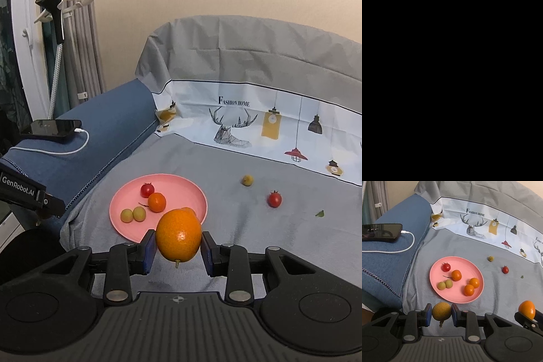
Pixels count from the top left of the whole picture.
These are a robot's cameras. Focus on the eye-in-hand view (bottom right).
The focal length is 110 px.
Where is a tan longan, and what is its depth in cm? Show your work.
Position in the image: (441, 311)
Endpoints: (435, 320), (448, 303)
Apparent size = √((448 - 435)² + (320 - 303)²) = 21 px
Physical size ≈ 2.6 cm
Depth = focal length · physical size / apparent size = 110 · 2.6 / 21 = 13.6 cm
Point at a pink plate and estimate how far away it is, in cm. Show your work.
Position in the image: (436, 268)
Endpoints: (432, 266), (480, 293)
Apparent size = √((480 - 432)² + (293 - 266)²) = 55 px
Physical size ≈ 20.0 cm
Depth = focal length · physical size / apparent size = 110 · 20.0 / 55 = 40.0 cm
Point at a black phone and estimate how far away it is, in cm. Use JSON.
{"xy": [377, 232], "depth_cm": 25.4}
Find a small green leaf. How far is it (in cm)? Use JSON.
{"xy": [522, 276], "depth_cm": 46.8}
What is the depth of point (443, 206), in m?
0.580
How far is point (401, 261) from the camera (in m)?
0.302
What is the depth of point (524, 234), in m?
0.598
